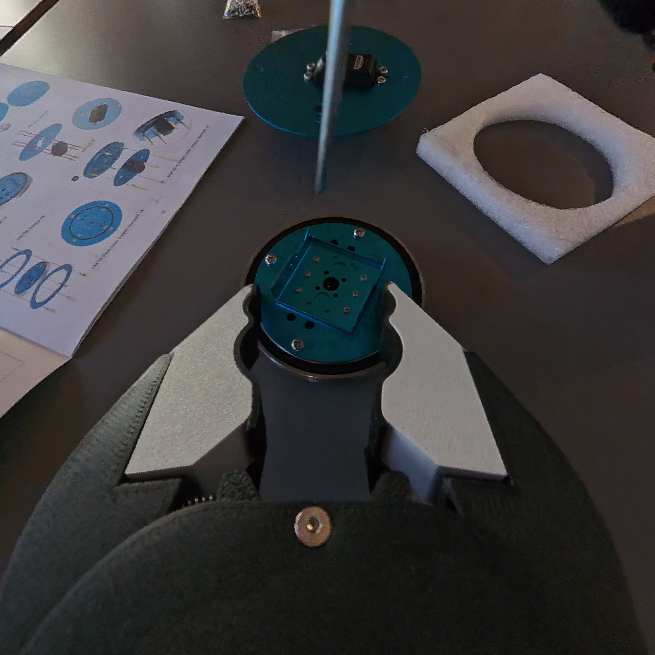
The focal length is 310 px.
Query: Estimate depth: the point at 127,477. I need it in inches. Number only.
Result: 2.5
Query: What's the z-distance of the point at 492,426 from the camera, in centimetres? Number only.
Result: 7.2
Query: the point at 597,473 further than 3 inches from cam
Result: Yes
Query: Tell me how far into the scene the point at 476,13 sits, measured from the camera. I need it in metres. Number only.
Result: 0.276
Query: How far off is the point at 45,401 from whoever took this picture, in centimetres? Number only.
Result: 15.9
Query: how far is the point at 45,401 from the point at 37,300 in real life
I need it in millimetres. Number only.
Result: 64
